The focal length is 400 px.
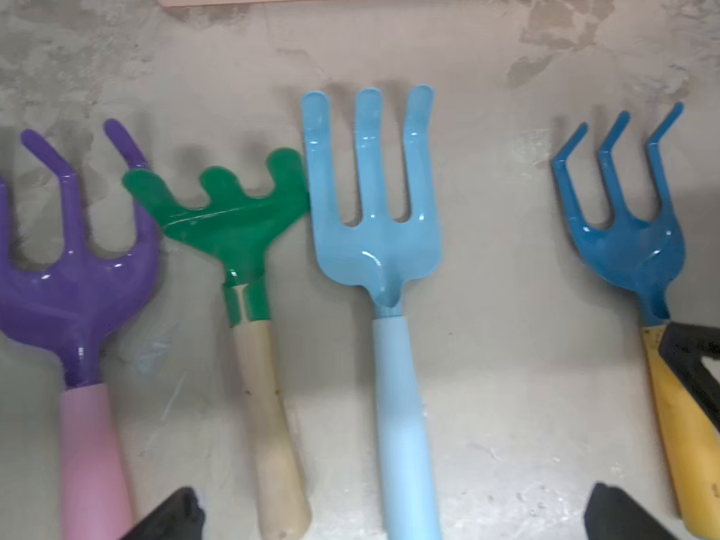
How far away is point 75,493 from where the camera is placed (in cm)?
16.9

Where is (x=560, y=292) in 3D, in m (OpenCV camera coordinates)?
(0.110, 0.011, 0.205)

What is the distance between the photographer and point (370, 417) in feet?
0.638

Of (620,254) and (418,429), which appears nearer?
(418,429)

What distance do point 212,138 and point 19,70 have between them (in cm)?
9.8

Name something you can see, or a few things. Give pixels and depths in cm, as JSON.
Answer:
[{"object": "light blue rake", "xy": [371, 235], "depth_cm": 20.3}]

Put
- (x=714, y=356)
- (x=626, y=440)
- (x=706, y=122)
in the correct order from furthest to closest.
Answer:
1. (x=706, y=122)
2. (x=626, y=440)
3. (x=714, y=356)

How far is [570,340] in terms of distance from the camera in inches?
7.92

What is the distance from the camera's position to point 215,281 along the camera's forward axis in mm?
204

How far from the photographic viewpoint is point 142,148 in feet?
0.702

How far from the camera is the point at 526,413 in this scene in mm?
196

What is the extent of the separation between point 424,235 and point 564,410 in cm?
11.4

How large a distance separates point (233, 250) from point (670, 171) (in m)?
0.248

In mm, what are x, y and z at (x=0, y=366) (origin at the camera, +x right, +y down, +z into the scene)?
(-161, 42, 196)

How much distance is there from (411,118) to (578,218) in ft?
0.340

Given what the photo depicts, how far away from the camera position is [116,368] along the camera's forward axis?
19.6 cm

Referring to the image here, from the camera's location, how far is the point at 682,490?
18.1 cm

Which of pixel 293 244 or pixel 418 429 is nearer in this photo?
pixel 418 429
